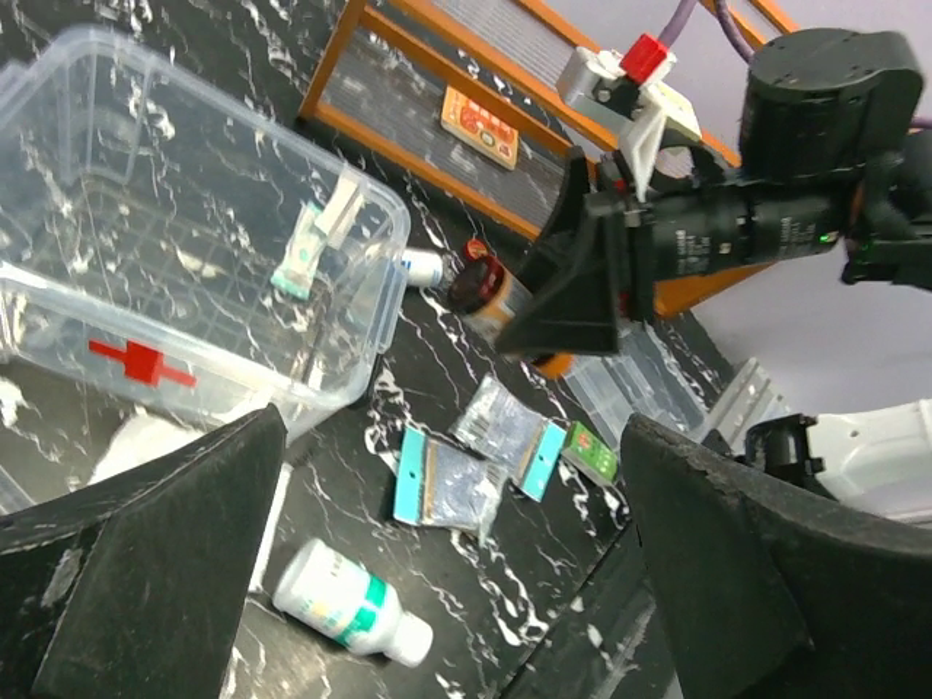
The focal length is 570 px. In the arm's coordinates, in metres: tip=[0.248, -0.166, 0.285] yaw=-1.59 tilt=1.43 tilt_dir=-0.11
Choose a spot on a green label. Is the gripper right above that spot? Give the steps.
Green label: pixel (364, 619)
Spot straight below the gripper: (212, 573)
Offset right in the picture ≈ 0.083 m
Offset up in the picture ≈ -0.023 m
Picture right, in the arm's axes = (cos(yaw), sin(yaw)) = (cos(-1.59), sin(-1.59)) = (-0.019, -1.000)
Picture up, in the arm's axes = (-sin(yaw), cos(yaw)) = (1.000, -0.019)
Move = offset right * picture right + offset up * picture up = 0.083 * (-0.019, -1.000) + (-0.023) * (1.000, -0.019) = (-0.025, -0.083) m
Target = tip + move = (0.248, -0.166) + (-0.025, -0.083) = (0.223, -0.249) m
Distance to move = sqrt((-0.025)^2 + (-0.083)^2) = 0.087 m
Lined up (within 0.02 m)? 0.087 >= 0.02, so no
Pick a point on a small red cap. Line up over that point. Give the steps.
Small red cap: pixel (645, 57)
Spot straight below the gripper: (212, 573)
Offset right in the picture ≈ 0.087 m
Offset up in the picture ≈ 0.198 m
Picture right, in the arm's axes = (cos(yaw), sin(yaw)) = (cos(-1.59), sin(-1.59)) = (-0.019, -1.000)
Picture up, in the arm's axes = (-sin(yaw), cos(yaw)) = (1.000, -0.019)
Move = offset right * picture right + offset up * picture up = 0.087 * (-0.019, -1.000) + 0.198 * (1.000, -0.019) = (0.196, -0.091) m
Target = tip + move = (0.248, -0.166) + (0.196, -0.091) = (0.444, -0.257) m
Distance to move = sqrt(0.196^2 + (-0.091)^2) = 0.216 m
Lined up before the move (within 0.02 m)? 0.216 >= 0.02, so no
